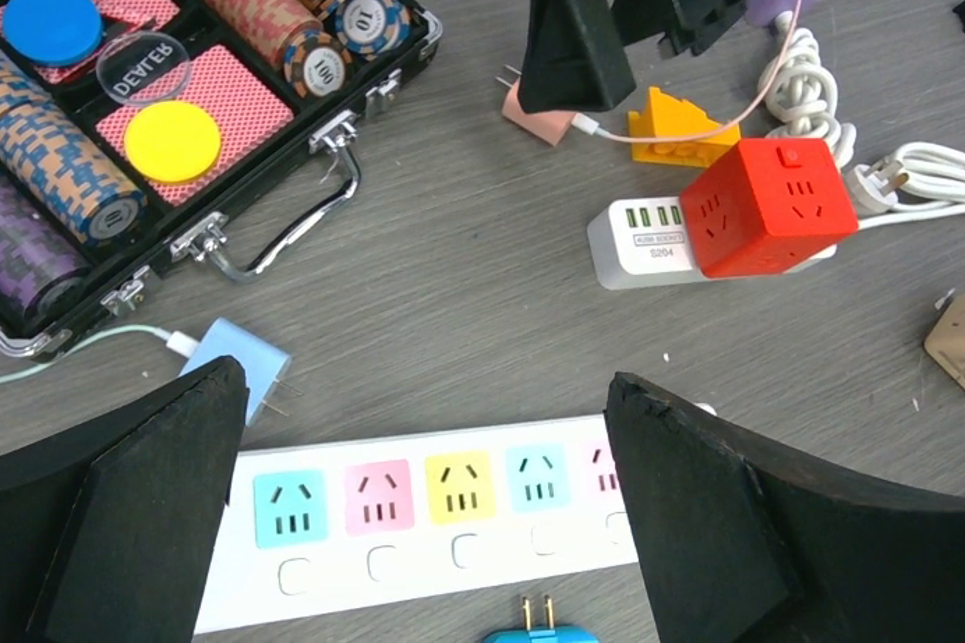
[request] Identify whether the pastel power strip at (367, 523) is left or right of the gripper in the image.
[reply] left
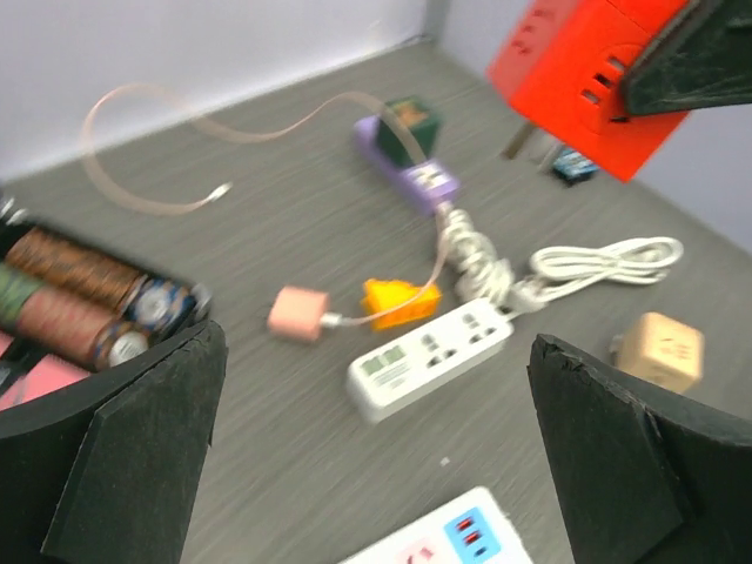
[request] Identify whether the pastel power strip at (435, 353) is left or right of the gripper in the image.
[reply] right
